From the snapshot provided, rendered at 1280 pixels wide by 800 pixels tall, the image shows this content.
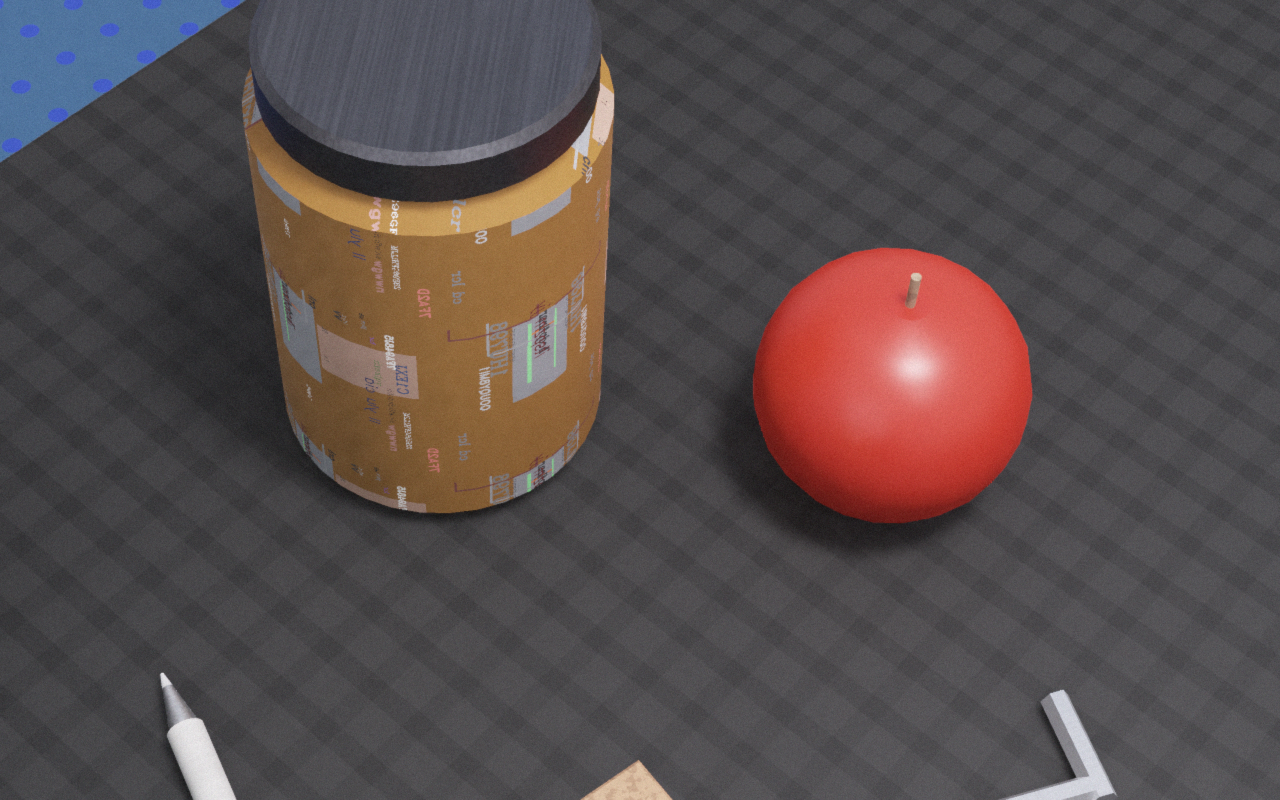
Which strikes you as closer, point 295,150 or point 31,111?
point 295,150

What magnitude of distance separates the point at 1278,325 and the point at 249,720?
300 mm

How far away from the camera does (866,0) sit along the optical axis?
659 mm

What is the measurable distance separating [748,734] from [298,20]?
0.196 metres

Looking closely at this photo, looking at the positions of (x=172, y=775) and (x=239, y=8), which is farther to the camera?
(x=239, y=8)

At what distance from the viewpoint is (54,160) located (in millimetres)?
604

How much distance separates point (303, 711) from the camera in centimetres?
50.1

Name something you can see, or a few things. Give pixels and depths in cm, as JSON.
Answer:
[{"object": "jar", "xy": [434, 237], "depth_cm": 44.6}]

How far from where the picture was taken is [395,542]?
531 millimetres

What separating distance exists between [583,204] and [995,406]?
0.112 m

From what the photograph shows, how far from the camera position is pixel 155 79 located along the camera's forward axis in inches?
24.61

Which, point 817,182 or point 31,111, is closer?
point 817,182

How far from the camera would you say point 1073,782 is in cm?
49.2

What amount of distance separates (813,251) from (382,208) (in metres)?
0.182

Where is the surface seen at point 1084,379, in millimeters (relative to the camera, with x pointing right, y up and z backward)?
(121, 6, -572)

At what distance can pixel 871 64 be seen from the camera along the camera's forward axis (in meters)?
0.642

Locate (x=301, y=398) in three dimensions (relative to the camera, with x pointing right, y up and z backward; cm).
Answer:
(-8.3, 0.0, -51.8)

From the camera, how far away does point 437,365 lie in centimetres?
48.2
